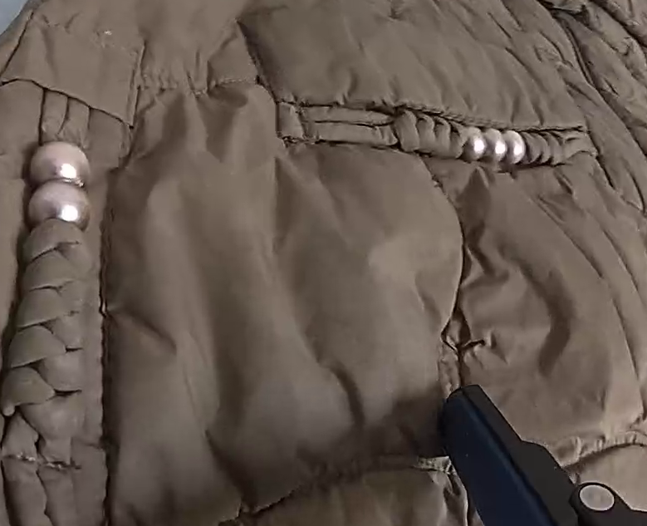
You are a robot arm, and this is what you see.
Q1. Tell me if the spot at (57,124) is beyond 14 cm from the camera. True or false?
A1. False

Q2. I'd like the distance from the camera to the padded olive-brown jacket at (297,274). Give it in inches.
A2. Approximately 4.0 in.

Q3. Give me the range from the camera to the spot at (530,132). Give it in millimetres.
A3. Its depth is about 164 mm.

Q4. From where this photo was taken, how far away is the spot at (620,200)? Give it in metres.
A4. Estimated at 0.173 m.

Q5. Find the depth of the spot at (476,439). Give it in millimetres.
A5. Depth: 90 mm.

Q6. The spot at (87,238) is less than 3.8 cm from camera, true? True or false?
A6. False

